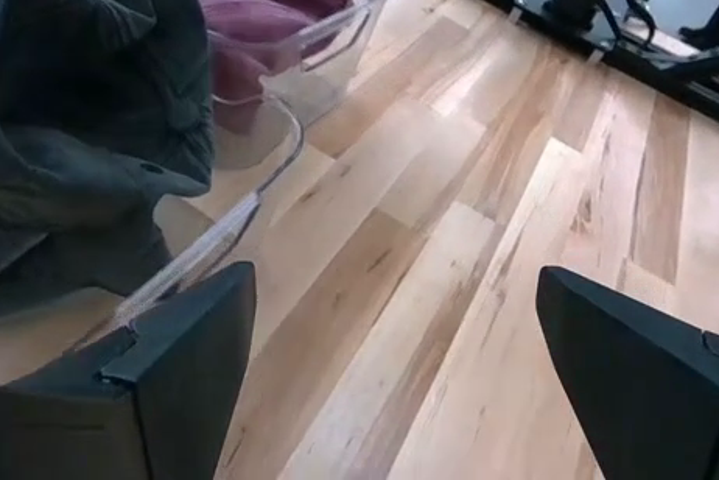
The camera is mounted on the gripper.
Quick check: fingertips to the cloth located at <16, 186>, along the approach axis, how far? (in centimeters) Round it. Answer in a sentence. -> Depth-wise, along the approach, the cloth located at <16, 186> lies in front of the fingers by 3 cm.
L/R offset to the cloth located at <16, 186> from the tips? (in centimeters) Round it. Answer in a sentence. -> The arm's lateral step to align the jaws with the cloth located at <16, 186> is 10 cm left.
